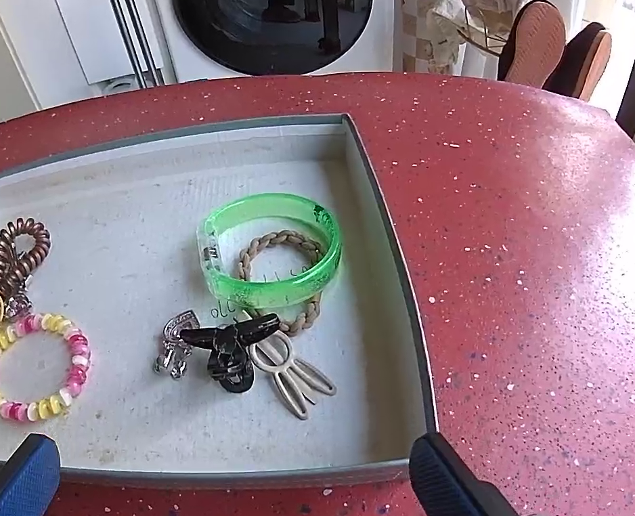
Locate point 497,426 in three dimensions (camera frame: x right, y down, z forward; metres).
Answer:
(0.085, 0.071, 0.165)

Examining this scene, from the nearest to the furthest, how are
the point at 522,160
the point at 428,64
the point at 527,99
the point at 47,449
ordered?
the point at 47,449, the point at 522,160, the point at 527,99, the point at 428,64

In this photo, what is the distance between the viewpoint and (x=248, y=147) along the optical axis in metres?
0.27

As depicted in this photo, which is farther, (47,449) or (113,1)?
(113,1)

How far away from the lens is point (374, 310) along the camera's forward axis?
0.643 feet

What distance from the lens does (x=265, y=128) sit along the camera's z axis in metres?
0.26

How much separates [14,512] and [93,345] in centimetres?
13.2

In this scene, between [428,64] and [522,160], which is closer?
[522,160]

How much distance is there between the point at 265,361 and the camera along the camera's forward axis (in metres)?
0.18

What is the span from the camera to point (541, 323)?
0.20 m

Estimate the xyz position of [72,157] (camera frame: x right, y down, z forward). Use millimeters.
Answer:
(-165, -76, 248)

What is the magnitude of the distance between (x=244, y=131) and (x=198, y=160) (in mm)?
37

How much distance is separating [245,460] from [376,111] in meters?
0.28

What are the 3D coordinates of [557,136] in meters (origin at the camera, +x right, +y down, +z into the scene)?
(0.222, -0.116, 0.324)

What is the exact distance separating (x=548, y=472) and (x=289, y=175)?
22.3 cm

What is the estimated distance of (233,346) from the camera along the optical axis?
161 mm

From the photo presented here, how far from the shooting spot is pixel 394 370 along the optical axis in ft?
0.56

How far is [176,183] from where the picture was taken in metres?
0.26

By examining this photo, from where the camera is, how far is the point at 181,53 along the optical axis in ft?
3.27

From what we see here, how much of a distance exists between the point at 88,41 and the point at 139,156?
0.98 m

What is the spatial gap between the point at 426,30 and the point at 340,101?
36.08 inches

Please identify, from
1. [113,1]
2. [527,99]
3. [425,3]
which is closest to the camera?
[527,99]

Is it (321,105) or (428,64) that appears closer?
(321,105)
